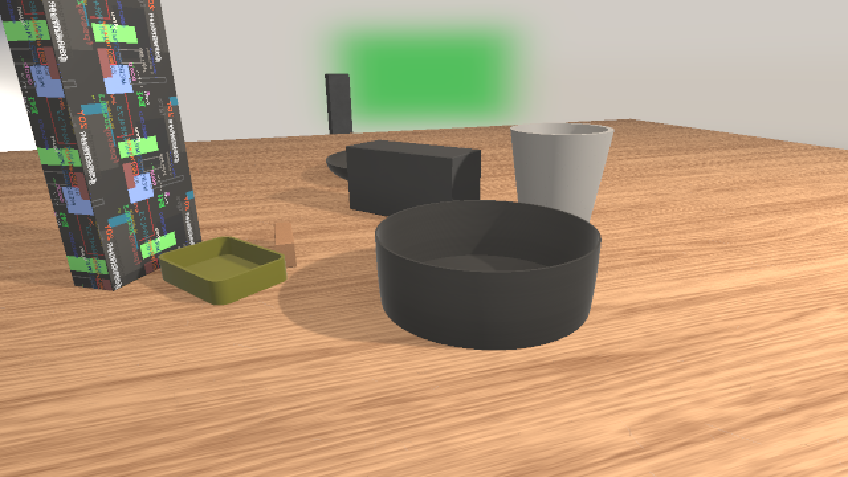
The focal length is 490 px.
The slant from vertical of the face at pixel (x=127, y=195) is 0°.
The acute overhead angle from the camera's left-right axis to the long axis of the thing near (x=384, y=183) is 36°.
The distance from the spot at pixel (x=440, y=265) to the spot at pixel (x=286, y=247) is 5 inches.
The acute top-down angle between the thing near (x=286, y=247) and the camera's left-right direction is 73°.
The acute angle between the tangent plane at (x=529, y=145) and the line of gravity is 8°.
